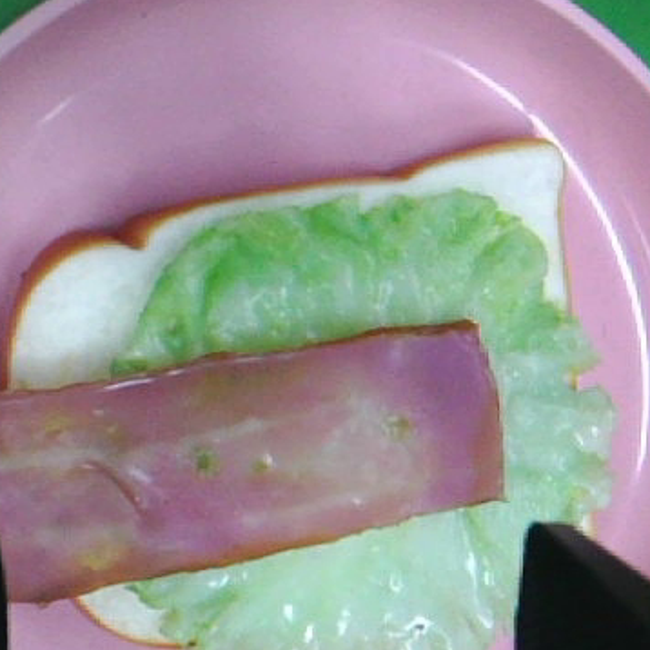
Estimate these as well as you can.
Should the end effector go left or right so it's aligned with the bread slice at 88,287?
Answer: My answer: left.
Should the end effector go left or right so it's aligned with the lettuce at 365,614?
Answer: My answer: right.
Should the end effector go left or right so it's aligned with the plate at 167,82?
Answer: My answer: left.
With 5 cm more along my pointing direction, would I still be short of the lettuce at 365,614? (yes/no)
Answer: Yes
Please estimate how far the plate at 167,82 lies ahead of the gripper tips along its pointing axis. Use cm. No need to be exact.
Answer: Roughly 10 cm.
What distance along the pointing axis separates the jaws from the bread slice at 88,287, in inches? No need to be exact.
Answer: Roughly 3 in.
